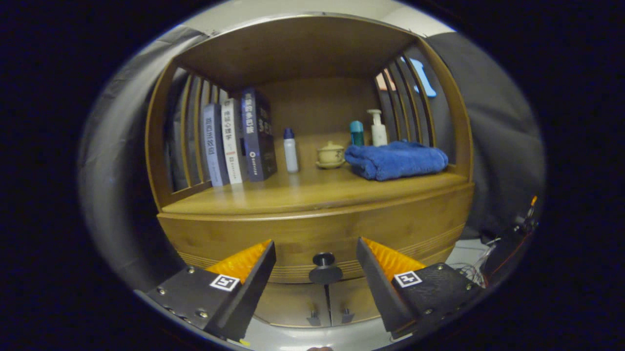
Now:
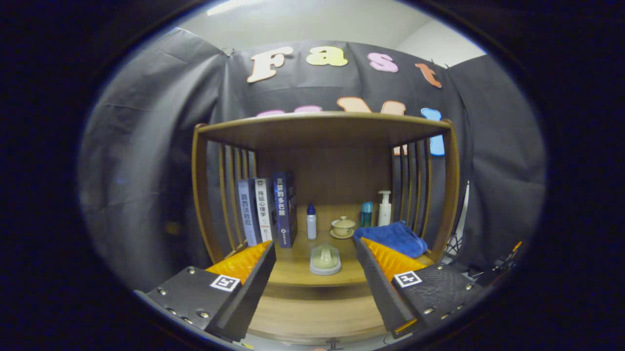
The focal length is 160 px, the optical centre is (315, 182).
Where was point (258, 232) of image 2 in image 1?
[223, 162]
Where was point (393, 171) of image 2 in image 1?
[381, 99]
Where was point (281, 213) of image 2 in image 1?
[249, 132]
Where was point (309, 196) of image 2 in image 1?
[287, 127]
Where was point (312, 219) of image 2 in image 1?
[290, 143]
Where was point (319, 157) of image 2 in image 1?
[296, 87]
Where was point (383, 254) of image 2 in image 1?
on the gripper
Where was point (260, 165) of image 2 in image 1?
hidden
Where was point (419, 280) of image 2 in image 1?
on the gripper
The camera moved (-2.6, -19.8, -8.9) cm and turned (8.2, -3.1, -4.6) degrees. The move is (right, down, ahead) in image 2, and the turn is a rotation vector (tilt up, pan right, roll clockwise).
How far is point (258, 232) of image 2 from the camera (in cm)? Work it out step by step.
Same point in image 1: (223, 162)
Lens distortion: too large to triangulate
Estimated depth ~ 46.0 cm
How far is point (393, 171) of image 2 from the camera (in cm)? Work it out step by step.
Same point in image 1: (381, 99)
Lens distortion: too large to triangulate
Estimated depth ~ 56.9 cm
